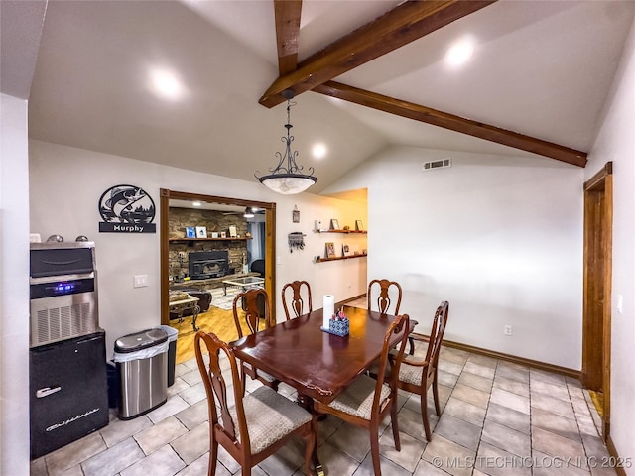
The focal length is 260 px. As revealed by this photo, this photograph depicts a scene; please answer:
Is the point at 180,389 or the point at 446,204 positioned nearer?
the point at 180,389

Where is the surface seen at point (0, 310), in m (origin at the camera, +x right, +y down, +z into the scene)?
(-1.69, 0.39, 1.40)

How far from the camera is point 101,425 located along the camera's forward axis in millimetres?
2096

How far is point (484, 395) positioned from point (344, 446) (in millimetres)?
1573

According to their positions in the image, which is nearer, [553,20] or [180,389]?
[553,20]

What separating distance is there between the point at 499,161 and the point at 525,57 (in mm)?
2030

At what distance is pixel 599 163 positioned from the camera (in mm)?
2264

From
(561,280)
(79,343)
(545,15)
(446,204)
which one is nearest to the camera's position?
(545,15)

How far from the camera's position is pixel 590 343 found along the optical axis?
2705 millimetres

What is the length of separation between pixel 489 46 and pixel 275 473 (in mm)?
2968

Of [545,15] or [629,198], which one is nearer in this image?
[545,15]

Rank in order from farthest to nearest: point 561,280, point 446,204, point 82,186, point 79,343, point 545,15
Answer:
point 446,204 → point 561,280 → point 82,186 → point 79,343 → point 545,15

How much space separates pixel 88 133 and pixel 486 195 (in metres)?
4.39

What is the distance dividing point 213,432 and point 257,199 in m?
3.08

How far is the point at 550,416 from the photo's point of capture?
7.42ft

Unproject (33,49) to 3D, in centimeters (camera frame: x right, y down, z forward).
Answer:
(-123, -82, 114)

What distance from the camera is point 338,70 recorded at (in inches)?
73.7

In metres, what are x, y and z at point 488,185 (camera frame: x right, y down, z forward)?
(2.21, -0.67, 3.38)

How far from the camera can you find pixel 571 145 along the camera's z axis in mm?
2545

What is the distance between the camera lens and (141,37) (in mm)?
1706

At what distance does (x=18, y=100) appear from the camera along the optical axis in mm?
1423

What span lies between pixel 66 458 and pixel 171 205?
232 inches

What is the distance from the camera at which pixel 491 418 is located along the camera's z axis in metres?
2.22
